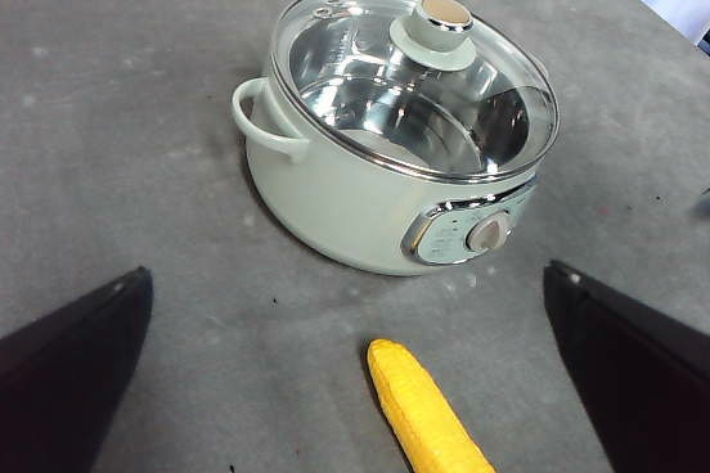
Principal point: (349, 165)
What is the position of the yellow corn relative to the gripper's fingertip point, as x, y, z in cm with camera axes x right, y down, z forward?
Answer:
(5.4, 14.4, 22.2)
